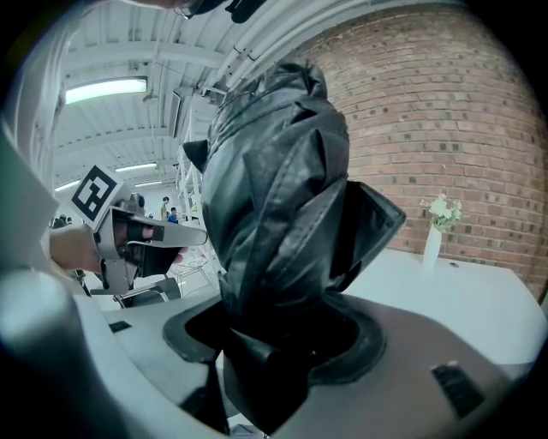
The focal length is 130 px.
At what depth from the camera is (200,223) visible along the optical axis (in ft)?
3.334

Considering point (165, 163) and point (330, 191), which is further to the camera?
point (165, 163)

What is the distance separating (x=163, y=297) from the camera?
25.51 inches

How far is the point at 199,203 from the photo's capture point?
3.215 feet

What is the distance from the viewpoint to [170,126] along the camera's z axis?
154.1 cm

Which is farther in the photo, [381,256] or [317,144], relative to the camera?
[381,256]

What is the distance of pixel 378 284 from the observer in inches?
15.47

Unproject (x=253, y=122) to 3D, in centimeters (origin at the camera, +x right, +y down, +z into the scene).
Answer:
(-1.1, -5.6, 6.1)

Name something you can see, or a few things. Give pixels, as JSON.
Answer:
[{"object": "small vase", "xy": [434, 237]}]

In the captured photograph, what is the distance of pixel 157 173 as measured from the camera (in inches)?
130.54

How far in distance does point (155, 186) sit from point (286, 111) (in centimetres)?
525.0

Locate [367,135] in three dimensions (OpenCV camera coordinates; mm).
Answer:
(560, -510, 574)

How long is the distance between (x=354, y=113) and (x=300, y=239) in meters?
0.990

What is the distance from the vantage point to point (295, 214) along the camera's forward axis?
0.204ft

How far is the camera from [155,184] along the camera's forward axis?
337.2 cm

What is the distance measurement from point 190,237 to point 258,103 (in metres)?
0.175

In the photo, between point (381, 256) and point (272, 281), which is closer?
point (272, 281)

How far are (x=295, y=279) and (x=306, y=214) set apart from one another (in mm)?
34
